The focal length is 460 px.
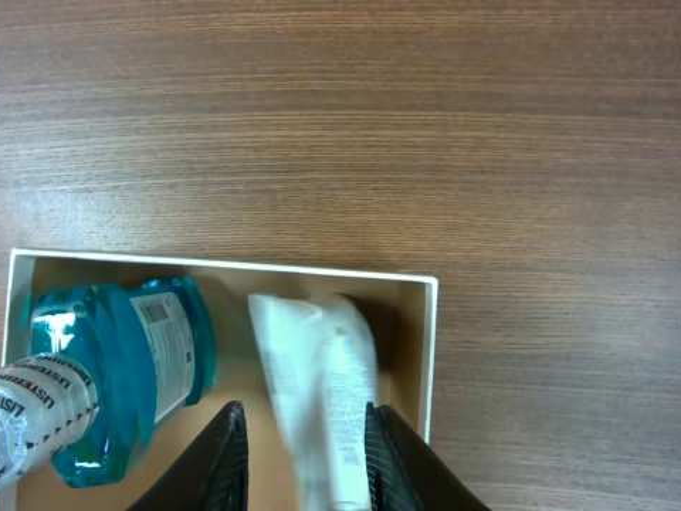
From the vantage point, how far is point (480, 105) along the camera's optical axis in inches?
11.80

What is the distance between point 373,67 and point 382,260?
0.412 ft

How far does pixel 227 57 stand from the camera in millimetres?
299

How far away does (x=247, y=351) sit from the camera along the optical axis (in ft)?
0.97

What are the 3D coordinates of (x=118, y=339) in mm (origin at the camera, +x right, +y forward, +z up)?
(-84, 170, -32)

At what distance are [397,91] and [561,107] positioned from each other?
0.343ft

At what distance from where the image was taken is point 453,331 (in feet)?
0.97

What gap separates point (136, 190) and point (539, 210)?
0.26 metres

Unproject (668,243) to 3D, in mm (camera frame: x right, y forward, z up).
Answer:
(207, 299, 8)

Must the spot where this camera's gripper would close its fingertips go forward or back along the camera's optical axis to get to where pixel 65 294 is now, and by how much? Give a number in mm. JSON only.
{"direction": "forward", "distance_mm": 74}

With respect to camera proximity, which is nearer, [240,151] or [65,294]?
[65,294]

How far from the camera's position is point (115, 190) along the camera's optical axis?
297 millimetres

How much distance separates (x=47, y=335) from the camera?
15.8cm

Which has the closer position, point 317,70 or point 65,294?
point 65,294

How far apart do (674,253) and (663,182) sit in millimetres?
46

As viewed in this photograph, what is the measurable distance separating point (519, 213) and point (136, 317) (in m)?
0.23

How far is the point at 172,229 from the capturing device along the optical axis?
29.7cm

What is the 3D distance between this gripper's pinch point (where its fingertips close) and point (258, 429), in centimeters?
22.0

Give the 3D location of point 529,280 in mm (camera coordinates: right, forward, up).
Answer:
(120, 298, -16)

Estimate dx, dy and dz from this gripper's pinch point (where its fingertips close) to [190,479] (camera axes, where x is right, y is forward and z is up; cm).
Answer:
(-1.5, -3.4, 0.5)

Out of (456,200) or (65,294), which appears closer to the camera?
(65,294)

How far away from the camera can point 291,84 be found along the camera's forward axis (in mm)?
299

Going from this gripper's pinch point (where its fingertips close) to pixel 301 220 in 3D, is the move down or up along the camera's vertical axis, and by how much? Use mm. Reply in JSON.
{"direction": "up", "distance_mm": 57}

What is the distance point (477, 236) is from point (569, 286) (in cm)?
6.6

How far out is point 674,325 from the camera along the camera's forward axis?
29.8cm
